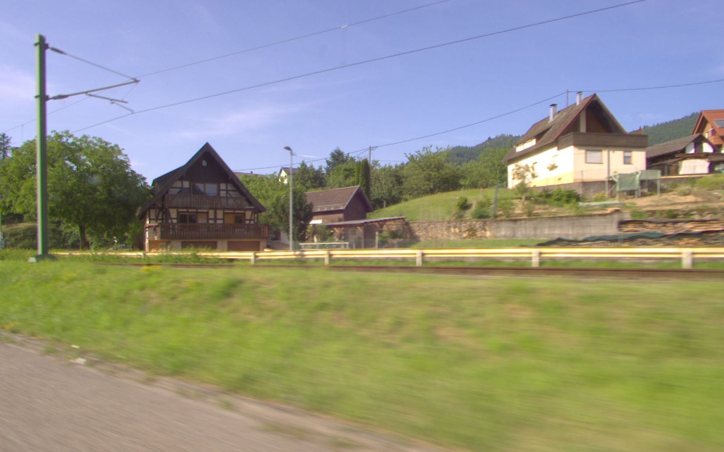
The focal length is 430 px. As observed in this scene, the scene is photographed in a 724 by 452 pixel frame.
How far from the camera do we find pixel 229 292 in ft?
26.0

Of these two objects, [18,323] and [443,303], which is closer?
[443,303]

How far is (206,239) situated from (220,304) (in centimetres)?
2978

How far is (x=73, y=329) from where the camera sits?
21.9 ft

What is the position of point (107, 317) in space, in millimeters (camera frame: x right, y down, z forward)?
(-4191, 1459, 7066)

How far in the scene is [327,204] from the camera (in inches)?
1514

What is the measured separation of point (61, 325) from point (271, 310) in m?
3.40

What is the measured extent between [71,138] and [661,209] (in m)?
53.8

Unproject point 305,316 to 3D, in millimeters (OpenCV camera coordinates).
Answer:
(-851, 1301, 6425)

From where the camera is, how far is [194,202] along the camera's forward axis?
3698cm

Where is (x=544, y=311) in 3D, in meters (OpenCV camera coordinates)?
(2.30, 1.03, 5.38)

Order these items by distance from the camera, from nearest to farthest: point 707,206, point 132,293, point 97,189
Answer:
point 132,293 < point 707,206 < point 97,189

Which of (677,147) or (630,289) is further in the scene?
(677,147)

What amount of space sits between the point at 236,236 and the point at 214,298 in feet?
96.4

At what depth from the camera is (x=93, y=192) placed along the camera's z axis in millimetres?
47598

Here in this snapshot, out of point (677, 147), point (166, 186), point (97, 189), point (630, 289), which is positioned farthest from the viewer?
point (677, 147)

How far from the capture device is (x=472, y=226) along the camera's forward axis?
3457 cm

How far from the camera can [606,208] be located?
3387 centimetres

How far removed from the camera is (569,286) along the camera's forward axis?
18.9 feet

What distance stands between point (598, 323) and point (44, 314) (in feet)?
28.8

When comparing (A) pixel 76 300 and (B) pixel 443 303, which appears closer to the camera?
(B) pixel 443 303

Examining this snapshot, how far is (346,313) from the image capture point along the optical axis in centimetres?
634

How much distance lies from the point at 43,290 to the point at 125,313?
407 centimetres
